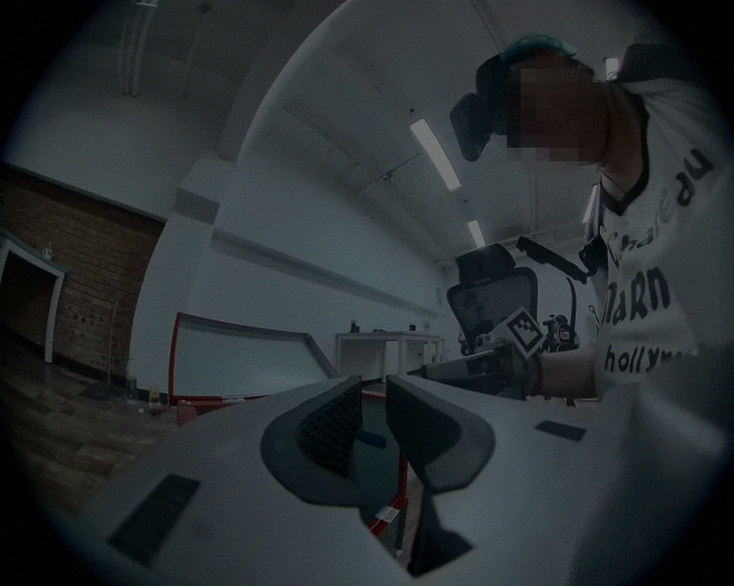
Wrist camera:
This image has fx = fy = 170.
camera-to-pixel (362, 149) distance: 214 cm
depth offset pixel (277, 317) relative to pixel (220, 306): 40 cm
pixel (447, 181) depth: 212 cm
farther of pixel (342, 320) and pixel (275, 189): Pixel (342, 320)
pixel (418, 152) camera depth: 214 cm
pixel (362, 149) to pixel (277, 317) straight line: 257 cm
